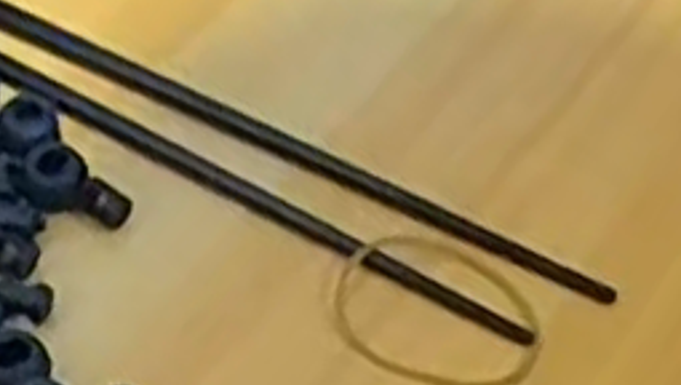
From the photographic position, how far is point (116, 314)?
0.364 metres

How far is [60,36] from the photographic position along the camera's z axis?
413 mm

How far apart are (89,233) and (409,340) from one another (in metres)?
0.086

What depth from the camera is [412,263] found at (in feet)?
1.236

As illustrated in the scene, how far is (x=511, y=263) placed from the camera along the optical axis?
0.381 meters

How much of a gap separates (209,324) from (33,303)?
43 millimetres

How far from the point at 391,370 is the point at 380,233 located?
39mm

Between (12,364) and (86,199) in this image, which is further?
(86,199)

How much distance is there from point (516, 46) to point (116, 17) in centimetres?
11.5

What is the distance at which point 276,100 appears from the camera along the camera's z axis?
405 mm

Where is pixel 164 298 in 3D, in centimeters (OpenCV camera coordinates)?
(-4.4, 2.6, 36.7)

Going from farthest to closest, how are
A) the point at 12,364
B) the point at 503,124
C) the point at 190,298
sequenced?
the point at 503,124 → the point at 190,298 → the point at 12,364

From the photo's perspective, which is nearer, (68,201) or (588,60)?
(68,201)

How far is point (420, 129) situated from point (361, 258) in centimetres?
4.6

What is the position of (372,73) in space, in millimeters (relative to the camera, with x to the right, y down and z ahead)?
(9, -33, 415)

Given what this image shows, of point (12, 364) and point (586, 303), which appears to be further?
point (586, 303)

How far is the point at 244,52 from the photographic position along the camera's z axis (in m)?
0.412

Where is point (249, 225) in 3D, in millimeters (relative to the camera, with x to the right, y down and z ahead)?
(-23, 9, 380)

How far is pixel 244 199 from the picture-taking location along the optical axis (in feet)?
1.262

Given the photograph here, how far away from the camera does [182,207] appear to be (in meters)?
0.384

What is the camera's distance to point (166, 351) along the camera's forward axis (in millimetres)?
357

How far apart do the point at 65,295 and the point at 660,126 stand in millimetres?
174

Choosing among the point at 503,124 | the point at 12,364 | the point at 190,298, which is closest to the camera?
the point at 12,364
